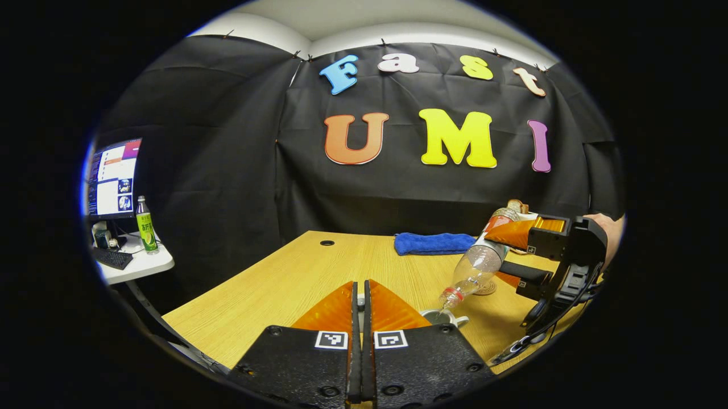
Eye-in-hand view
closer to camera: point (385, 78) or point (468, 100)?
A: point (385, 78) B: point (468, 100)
B

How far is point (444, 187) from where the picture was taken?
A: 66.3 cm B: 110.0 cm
A

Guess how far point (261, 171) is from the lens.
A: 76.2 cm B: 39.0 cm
A

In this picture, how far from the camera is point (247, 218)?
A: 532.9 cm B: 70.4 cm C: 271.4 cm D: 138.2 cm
B

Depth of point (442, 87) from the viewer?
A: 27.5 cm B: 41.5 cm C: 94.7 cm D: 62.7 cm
D

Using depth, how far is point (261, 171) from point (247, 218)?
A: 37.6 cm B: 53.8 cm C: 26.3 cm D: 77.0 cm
C

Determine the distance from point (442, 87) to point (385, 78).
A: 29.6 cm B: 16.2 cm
A

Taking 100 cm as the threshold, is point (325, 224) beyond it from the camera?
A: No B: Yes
A

